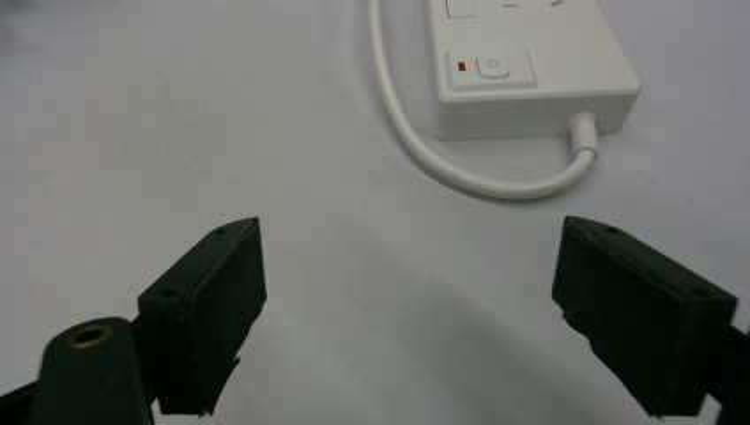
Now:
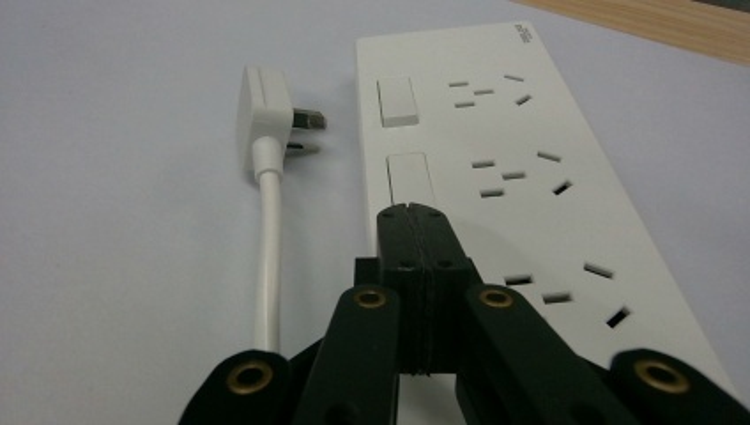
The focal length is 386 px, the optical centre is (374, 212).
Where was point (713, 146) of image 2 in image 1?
out of view
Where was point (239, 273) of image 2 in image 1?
[347, 24]
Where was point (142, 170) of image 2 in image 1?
out of view
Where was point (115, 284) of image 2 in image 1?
[275, 29]
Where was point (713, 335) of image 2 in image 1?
[620, 44]
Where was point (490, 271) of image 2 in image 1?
out of view
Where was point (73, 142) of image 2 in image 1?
out of view
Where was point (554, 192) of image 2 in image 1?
out of view
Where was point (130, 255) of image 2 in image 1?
[281, 18]
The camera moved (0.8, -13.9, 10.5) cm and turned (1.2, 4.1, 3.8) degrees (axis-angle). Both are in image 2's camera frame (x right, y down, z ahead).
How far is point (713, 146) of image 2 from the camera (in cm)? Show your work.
Same point in image 1: out of view, so can't triangulate
Depth ≈ 16.7 cm
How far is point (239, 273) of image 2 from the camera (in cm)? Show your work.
Same point in image 1: (347, 24)
Lens distortion: small
With the camera's turn undone = (347, 24) rotated by (-1.2, -4.1, -3.8) degrees = (307, 35)
Parallax in y = 35 - 273 = -238 px
Pixels from centre = 35 - 212 = -177 px
Depth = (focal length × move down - pixels from centre × move ahead) / parallax = (386 × (-13.9) - (-177) × 10.5) / (-238) = (-5365.4 - (-1858.5)) / (-238) = -3506.9 / (-238) = 14.7 cm
